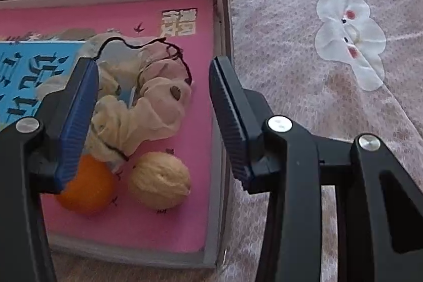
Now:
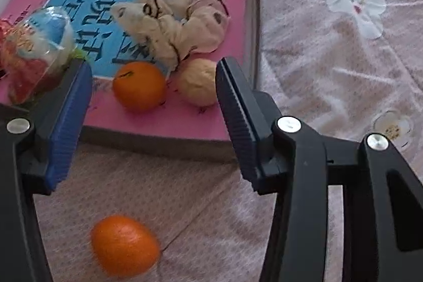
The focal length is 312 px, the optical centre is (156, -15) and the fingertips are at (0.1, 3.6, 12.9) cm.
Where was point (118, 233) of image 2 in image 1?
out of view
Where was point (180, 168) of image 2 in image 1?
[141, 275]
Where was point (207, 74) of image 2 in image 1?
[163, 179]
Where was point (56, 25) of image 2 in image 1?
out of view
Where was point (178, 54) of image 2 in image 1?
[125, 153]
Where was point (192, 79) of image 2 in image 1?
[145, 185]
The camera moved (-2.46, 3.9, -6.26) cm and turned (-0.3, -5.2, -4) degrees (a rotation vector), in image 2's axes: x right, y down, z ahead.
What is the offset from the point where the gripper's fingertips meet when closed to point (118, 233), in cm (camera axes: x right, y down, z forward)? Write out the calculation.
Same point in image 1: out of view, so can't triangulate
Estimated depth ≈ 12.5 cm
Right of the camera ≈ -2.0 cm
Down from the camera ≈ 13.1 cm
From the fingertips = (right, down, depth) − fingertips = (-2.0, 13.1, 12.5) − (0.1, 3.6, 12.9) = (-2.1, 9.5, -0.4) cm
Is that point where the fingertips would close? no
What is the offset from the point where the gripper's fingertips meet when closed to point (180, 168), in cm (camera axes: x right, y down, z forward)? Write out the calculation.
Same point in image 1: (141, 275)
Lens distortion: too large to triangulate
Estimated depth ≈ 18.2 cm
Right of the camera ≈ 1.6 cm
Down from the camera ≈ 12.2 cm
From the fingertips = (right, down, depth) − fingertips = (1.6, 12.2, 18.2) − (0.1, 3.6, 12.9) = (1.5, 8.6, 5.3) cm
Is that point where the fingertips would close? no
